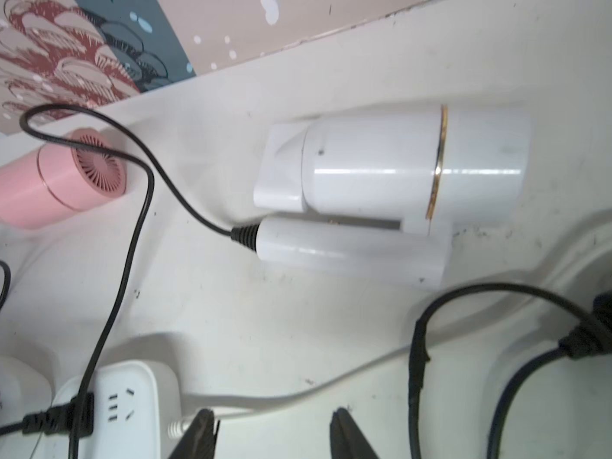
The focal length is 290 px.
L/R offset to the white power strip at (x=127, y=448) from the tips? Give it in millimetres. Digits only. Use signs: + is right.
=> -96
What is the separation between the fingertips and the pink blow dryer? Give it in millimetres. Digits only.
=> 286
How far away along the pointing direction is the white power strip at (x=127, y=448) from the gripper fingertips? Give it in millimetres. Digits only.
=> 56
